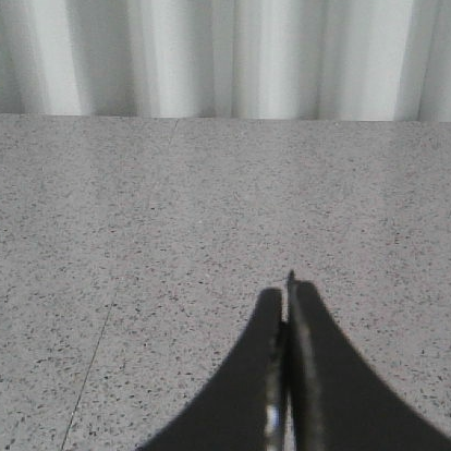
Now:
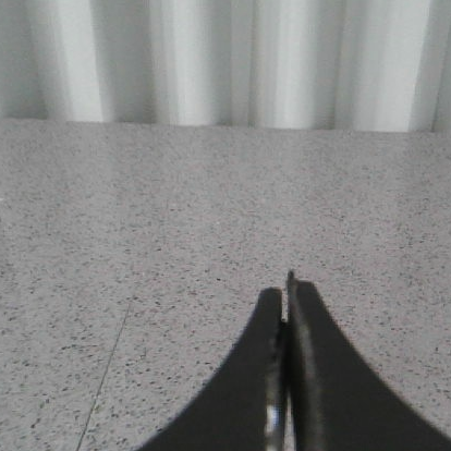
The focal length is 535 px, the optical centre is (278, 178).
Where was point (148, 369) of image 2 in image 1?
[127, 382]
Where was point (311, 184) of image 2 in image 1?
[295, 178]
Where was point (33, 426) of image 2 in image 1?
[7, 447]
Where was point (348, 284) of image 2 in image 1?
[333, 285]
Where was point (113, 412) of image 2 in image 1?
[91, 430]
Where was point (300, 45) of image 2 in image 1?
[282, 33]
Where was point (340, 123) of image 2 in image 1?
[325, 113]
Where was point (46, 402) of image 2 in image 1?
[20, 421]
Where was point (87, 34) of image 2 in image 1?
[61, 25]
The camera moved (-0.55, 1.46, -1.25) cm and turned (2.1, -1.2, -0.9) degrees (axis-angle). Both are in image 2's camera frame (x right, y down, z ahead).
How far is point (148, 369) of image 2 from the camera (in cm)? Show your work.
Same point in image 1: (127, 382)
Lens distortion: small
Corrected for the turn = (127, 382) rotated by (-2.1, 1.2, 0.9) degrees = (134, 401)
Disparity in y = 401 − 369 = 32 px
Pixels from centre = 401 − 178 = 223 px
Depth = (focal length × move down − pixels from centre × move ahead) ÷ disparity = (535 × 1.46 − 223 × (-1.25)) ÷ 32 = (781.1 − (-278.75)) ÷ 32 = 1059.85 ÷ 32 = 33.1 cm
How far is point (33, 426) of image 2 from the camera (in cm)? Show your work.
Same point in image 1: (7, 447)
Lens distortion: small
Corrected for the turn = (7, 447) rotated by (-2.1, 1.2, 0.9) degrees = (12, 465)
Disparity in y = 465 − 426 = 39 px
Pixels from centre = 465 − 178 = 287 px
Depth = (focal length × move down − pixels from centre × move ahead) ÷ disparity = (535 × 1.46 − 287 × (-1.25)) ÷ 39 = (781.1 − (-358.75)) ÷ 39 = 1139.85 ÷ 39 = 29.2 cm
